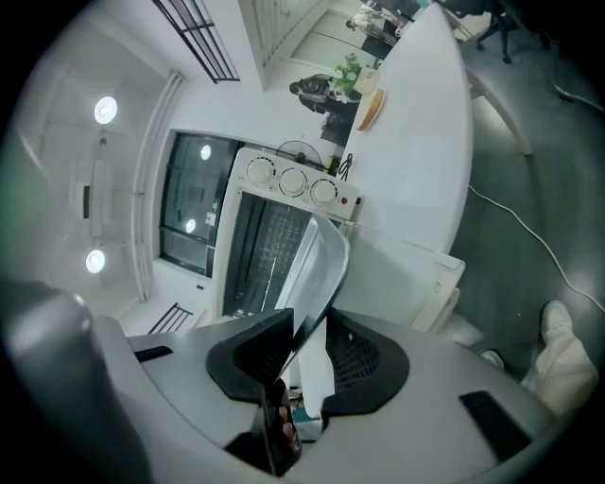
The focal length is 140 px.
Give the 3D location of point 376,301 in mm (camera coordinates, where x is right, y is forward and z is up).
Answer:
(85, 168, -76)

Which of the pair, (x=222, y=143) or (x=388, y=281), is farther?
(x=222, y=143)

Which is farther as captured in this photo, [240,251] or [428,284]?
[240,251]

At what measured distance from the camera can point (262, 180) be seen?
0.783 ft

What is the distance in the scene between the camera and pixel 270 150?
267.1cm

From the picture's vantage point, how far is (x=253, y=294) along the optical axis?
0.45 m

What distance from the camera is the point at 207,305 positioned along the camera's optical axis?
10.425 ft

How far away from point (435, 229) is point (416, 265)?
0.04m

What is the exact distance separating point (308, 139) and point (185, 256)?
13.534 ft

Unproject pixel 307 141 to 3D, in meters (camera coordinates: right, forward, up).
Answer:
(-0.058, 2.478, 1.986)

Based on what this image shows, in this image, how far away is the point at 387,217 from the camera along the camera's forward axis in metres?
0.20

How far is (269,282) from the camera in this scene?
1.774 ft

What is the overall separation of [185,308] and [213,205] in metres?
3.11

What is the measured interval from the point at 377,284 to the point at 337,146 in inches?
122.36

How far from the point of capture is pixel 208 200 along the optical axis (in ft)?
9.33

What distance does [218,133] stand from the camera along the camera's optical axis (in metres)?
2.23
